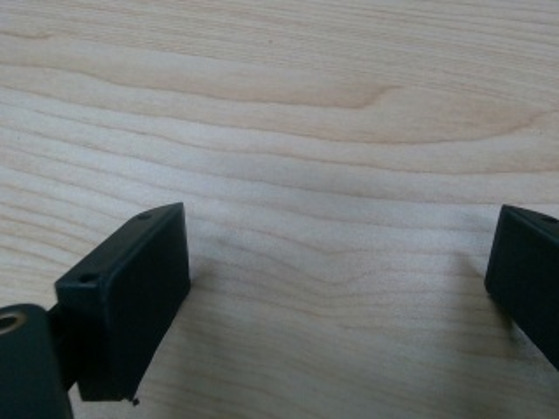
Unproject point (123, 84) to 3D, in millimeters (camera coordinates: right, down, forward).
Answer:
(-68, -55, 170)

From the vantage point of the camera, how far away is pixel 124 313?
7.2 centimetres

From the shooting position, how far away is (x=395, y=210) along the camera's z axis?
143mm

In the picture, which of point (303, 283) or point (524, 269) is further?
point (303, 283)

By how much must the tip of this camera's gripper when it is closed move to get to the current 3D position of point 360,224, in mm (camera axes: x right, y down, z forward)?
(16, -1, 30)

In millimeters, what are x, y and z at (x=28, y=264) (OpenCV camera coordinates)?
(-92, 20, 144)

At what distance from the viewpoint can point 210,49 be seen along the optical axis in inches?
6.84

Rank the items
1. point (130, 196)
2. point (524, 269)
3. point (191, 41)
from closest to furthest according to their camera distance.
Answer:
point (524, 269) < point (130, 196) < point (191, 41)

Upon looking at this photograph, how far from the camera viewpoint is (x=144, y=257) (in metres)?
0.08

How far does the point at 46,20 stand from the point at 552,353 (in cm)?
23.4

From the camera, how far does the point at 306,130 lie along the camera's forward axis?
0.515ft

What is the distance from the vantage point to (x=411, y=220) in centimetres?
14.1

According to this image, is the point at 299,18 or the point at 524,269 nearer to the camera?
the point at 524,269

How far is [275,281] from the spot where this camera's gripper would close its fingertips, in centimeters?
3.6

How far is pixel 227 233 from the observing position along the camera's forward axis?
144 millimetres

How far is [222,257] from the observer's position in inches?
5.54

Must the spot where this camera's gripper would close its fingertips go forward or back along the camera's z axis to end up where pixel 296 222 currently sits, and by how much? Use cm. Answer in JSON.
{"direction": "forward", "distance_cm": 3.2}

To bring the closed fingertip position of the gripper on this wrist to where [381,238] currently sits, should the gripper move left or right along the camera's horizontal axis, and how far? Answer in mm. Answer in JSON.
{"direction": "right", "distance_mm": 23}

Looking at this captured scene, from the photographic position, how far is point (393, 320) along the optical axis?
130 mm

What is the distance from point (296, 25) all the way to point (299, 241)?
10.4 cm

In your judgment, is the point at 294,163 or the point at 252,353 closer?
the point at 252,353

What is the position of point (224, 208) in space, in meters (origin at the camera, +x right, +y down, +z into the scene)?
(-0.021, 0.000, 0.147)

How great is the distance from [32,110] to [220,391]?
0.461 feet

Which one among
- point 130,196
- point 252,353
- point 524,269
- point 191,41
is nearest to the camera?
point 524,269

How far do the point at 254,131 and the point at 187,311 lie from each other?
75 millimetres

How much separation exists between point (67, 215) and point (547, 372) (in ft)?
0.59

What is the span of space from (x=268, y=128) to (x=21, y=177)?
3.96 inches
